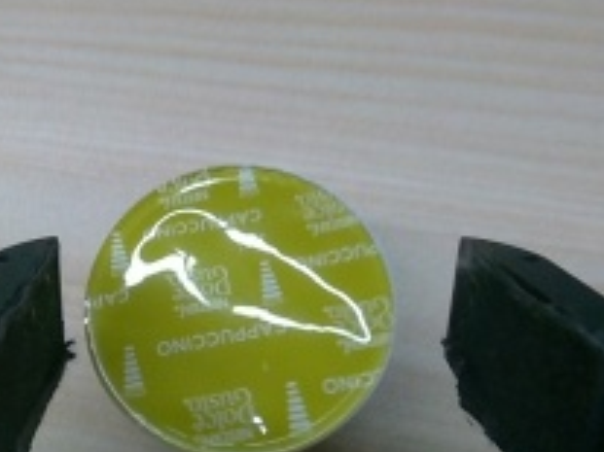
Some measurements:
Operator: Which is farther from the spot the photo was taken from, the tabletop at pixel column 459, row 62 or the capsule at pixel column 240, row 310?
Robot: tabletop
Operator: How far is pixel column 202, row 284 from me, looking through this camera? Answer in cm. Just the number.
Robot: 10.9
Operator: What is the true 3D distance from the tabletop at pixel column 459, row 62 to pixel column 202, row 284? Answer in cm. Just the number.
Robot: 10.6
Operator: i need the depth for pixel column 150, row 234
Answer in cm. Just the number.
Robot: 10.6
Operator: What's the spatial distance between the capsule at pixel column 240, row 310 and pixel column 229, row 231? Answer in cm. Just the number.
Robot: 1.4
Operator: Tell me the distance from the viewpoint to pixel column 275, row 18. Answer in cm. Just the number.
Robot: 18.3
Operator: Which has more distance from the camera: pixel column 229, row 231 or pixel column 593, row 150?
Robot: pixel column 593, row 150
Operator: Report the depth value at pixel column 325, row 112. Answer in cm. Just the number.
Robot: 17.0
